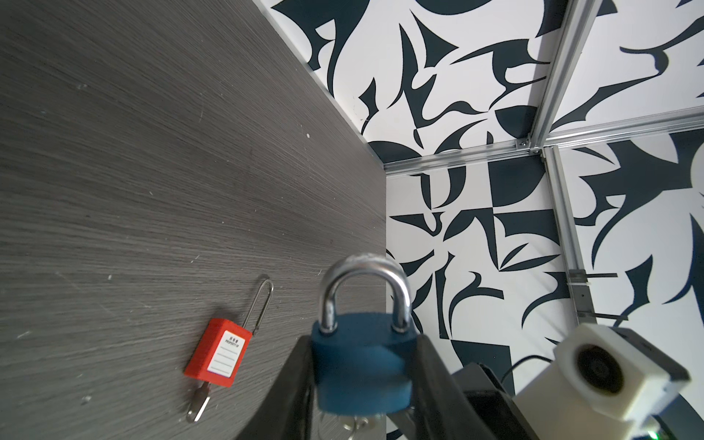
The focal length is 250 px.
[request] Point [425, 199] — depth? Give it in metres. Number only.
[reply] 0.777
[request] Please tell me the depth of point [643, 23] as seen from the camera. Give it in metres. Number only.
[reply] 0.385
[request] What's the distance between point [124, 94] and point [238, 263]? Give it in metres. Number only.
[reply] 0.167
[request] What's the length of the vector from point [433, 135] to point [643, 23]? Give it in metres. Number only.
[reply] 0.395
